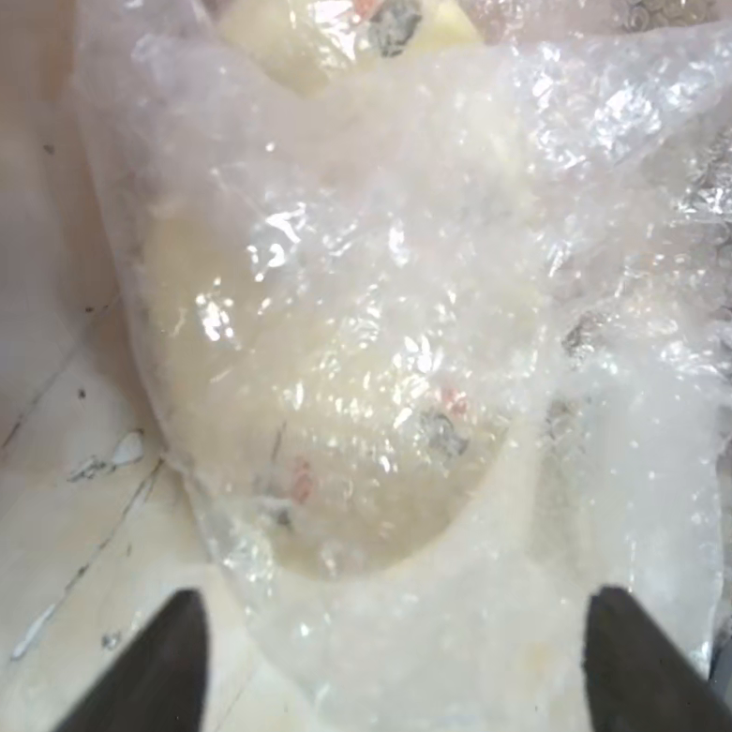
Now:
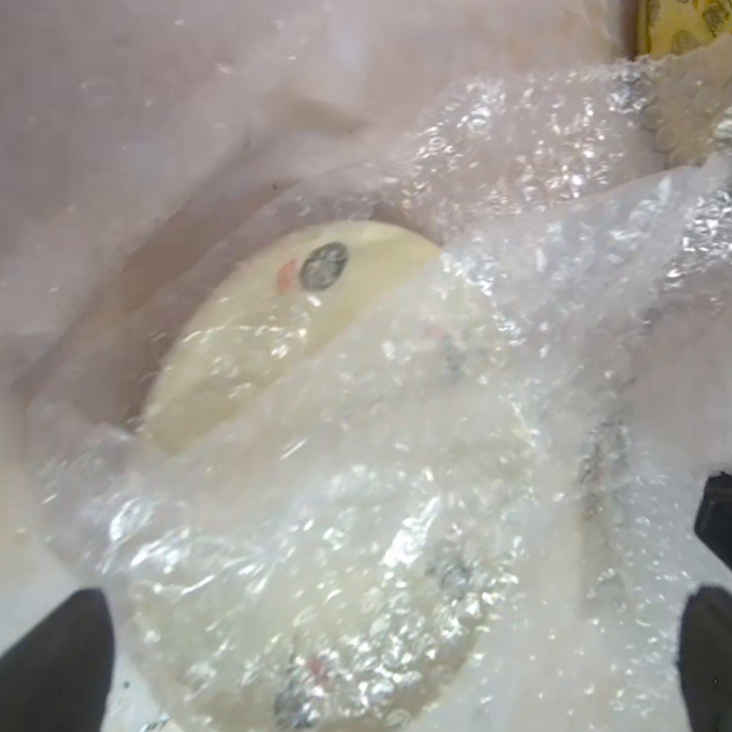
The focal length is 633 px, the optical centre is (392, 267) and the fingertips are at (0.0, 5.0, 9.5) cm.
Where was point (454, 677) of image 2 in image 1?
[416, 550]
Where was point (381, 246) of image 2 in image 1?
[452, 31]
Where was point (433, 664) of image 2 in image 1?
[403, 523]
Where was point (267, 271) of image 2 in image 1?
out of view
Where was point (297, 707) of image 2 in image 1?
[277, 496]
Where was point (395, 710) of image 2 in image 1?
[359, 551]
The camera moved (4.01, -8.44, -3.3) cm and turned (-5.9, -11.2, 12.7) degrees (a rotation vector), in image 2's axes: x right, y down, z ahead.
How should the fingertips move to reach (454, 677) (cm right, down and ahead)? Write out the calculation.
Match in image 1: (416, 550)
Lens distortion: small
With the camera's turn undone = (416, 550) rotated by (5.9, 11.2, -12.7) degrees = (593, 458)
Disparity in y = 458 − 677 = -219 px
Pixels from centre = 458 − 267 = 191 px
Depth = (focal length × move down − pixels from centre × move ahead) / disparity = (633 × (-8.44) − 191 × (-3.3)) / (-219) = (-5342.52 − (-630.3)) / (-219) = -4712.22 / (-219) = 21.5 cm
Right of the camera ≈ 2.1 cm
Down from the camera ≈ 13.1 cm
Offset = (right, down, depth) − fingertips = (2.1, 13.1, 21.5) − (0.0, 5.0, 9.5) = (2.1, 8.1, 12.0) cm
Between the fingers? no
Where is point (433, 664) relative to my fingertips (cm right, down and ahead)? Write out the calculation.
Match in image 1: (403, 523)
Lens distortion: small
With the camera's turn undone = (403, 523) rotated by (5.9, 11.2, -12.7) degrees = (575, 435)
Disparity in y = 435 − 664 = -229 px
Pixels from centre = 435 − 267 = 168 px
Depth = (focal length × move down − pixels from centre × move ahead) / disparity = (633 × (-8.44) − 168 × (-3.3)) / (-229) = (-5342.52 − (-554.4)) / (-229) = -4788.12 / (-229) = 20.9 cm
Right of the camera ≈ 1.4 cm
Down from the camera ≈ 12.3 cm
Offset = (right, down, depth) − fingertips = (1.4, 12.3, 20.9) − (0.0, 5.0, 9.5) = (1.4, 7.3, 11.4) cm
Between the fingers? no
